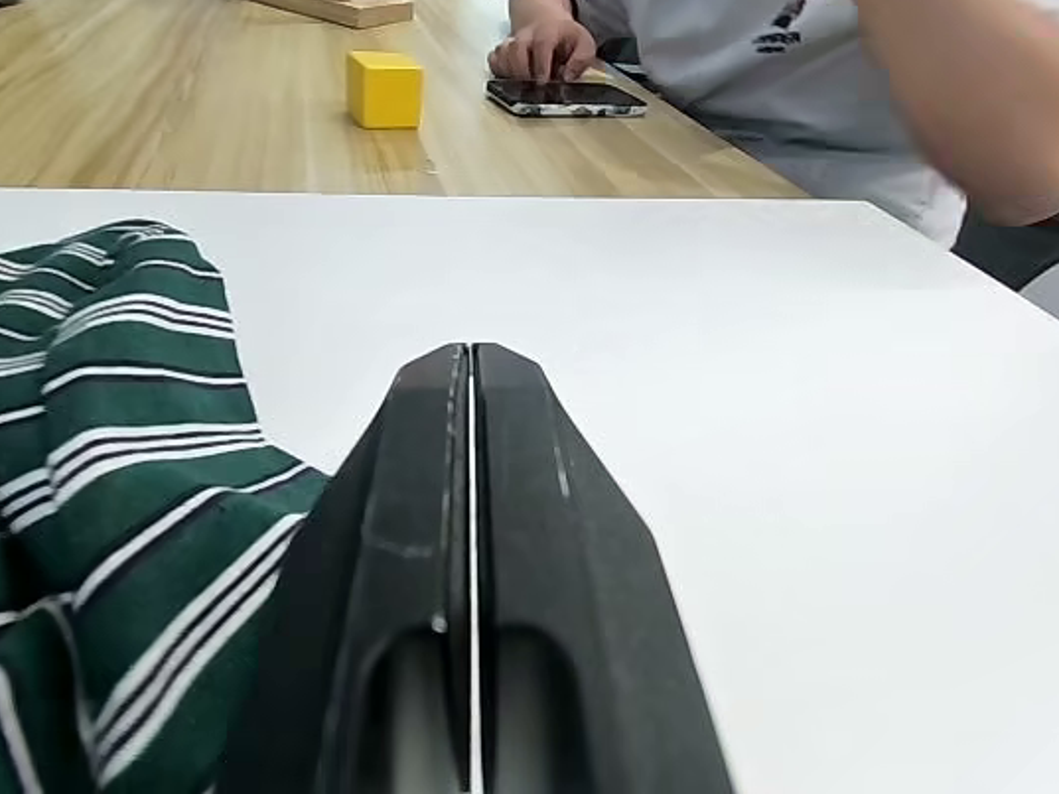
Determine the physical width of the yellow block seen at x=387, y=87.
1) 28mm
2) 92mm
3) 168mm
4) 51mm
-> 4
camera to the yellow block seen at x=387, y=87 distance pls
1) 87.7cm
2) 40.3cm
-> 2
